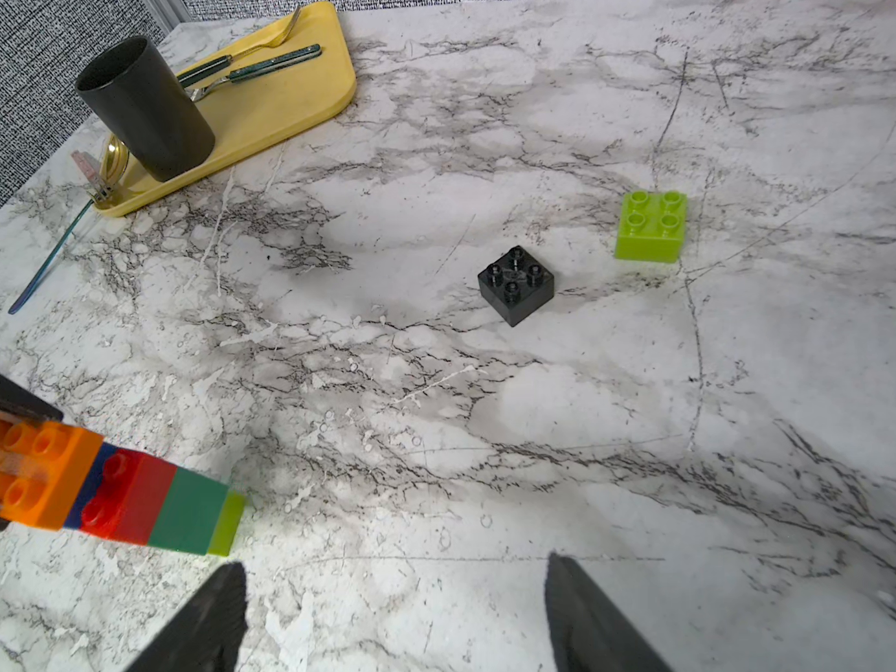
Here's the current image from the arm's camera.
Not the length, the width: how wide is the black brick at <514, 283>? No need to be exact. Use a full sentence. The black brick at <514, 283> is roughly 4 centimetres across.
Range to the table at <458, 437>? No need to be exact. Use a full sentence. The table has a depth from the camera of 24 centimetres.
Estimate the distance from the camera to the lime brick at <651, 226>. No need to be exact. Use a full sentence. The lime brick at <651, 226> is at a depth of 24 centimetres.
